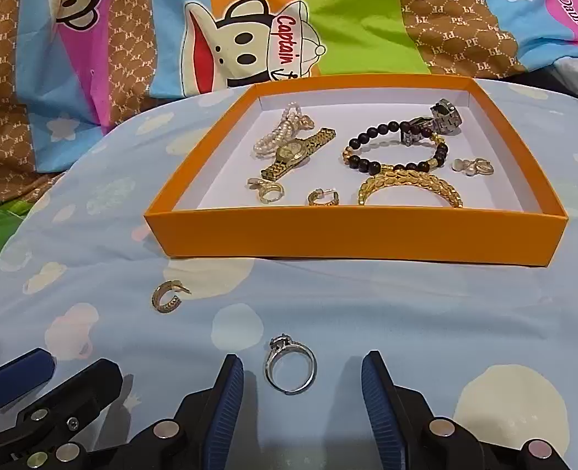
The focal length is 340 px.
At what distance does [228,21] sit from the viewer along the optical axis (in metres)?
0.430

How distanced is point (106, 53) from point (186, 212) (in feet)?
1.850

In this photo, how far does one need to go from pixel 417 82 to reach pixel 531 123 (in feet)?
0.371

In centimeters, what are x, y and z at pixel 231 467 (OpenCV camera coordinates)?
(-2.2, 8.2, 10.1)

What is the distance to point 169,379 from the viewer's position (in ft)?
0.437

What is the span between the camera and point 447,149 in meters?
0.215

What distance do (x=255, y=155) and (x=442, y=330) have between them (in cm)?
19.0

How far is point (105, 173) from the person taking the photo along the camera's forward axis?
31.7cm

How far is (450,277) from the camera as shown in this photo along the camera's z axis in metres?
0.141

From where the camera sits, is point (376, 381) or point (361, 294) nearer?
point (376, 381)

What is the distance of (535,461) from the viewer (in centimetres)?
5.0

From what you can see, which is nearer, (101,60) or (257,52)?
(257,52)

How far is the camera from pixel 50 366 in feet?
0.475

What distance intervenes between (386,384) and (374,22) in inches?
19.80

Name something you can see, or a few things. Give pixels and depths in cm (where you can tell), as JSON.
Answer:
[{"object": "gold hoop earring", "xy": [167, 295]}, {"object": "orange tray", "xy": [354, 235], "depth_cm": 15.0}, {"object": "silver ring", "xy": [290, 363]}]

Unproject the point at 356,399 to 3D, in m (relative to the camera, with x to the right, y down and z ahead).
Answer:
(0.024, 0.059, 0.112)

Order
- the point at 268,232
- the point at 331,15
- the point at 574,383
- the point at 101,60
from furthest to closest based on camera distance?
the point at 101,60
the point at 331,15
the point at 268,232
the point at 574,383

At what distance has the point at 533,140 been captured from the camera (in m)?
0.221
